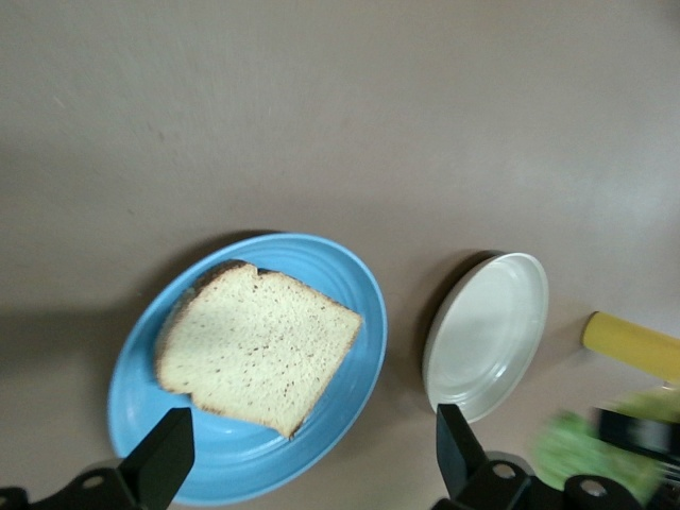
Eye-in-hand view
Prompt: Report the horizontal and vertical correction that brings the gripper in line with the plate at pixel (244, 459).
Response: 6.4 centimetres left and 10.0 centimetres down

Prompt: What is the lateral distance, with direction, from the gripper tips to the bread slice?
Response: 5.0 centimetres left

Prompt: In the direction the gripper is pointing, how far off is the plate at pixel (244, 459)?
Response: roughly 13.4 centimetres

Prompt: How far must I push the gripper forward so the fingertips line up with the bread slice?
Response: roughly 11.0 centimetres

